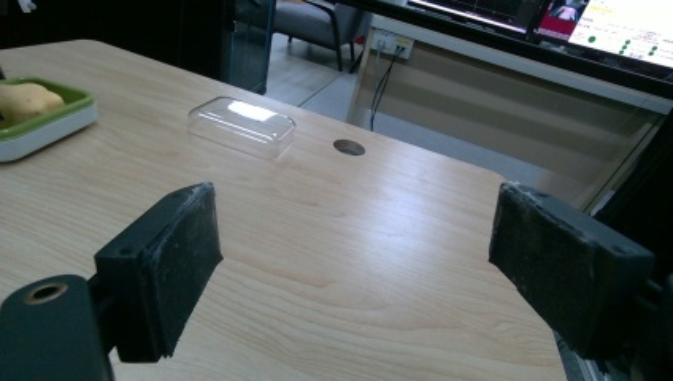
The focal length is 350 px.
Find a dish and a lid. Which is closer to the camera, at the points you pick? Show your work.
Dish: at (48, 126), depth ≈ 34.9 cm
Lid: at (242, 123), depth ≈ 46.2 cm
Depths: 34.9 < 46.2
Closer: dish
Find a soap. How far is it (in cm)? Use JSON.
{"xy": [27, 99], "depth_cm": 36.3}
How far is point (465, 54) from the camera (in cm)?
123.9
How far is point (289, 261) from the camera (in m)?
0.30
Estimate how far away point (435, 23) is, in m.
1.22
